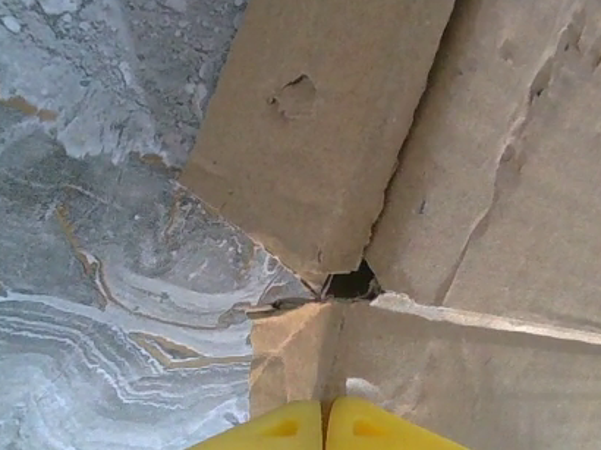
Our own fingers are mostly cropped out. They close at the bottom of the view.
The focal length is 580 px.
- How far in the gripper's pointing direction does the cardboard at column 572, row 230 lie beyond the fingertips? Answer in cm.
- Around 4.3 cm forward.
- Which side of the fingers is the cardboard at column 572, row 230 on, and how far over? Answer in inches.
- Something like 2.2 in to the right.
